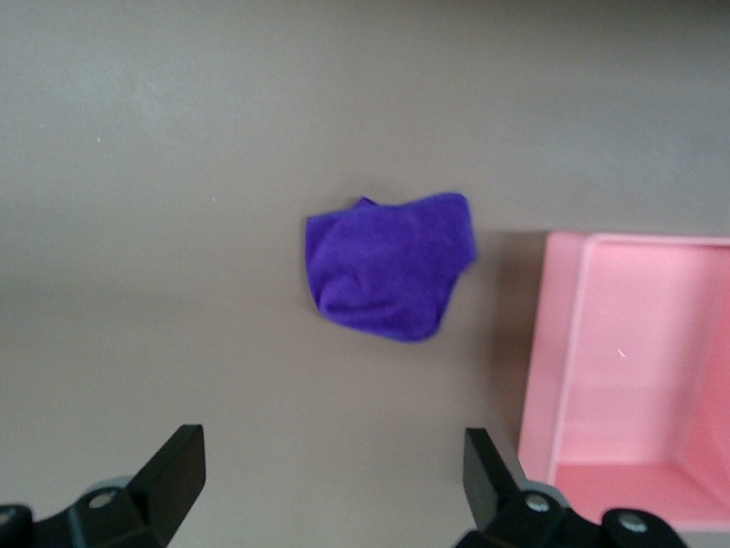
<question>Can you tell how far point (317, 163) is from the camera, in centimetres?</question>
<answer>46.8 cm.</answer>
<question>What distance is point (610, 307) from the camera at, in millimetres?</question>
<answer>Maybe 519 mm.</answer>
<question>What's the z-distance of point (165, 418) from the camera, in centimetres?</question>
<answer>It's roughly 52.7 cm from the lens.</answer>
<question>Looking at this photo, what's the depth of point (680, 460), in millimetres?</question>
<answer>The depth is 568 mm.</answer>
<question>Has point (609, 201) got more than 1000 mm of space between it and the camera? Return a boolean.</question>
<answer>False</answer>
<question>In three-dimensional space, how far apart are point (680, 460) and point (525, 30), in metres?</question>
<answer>They're about 0.562 m apart.</answer>
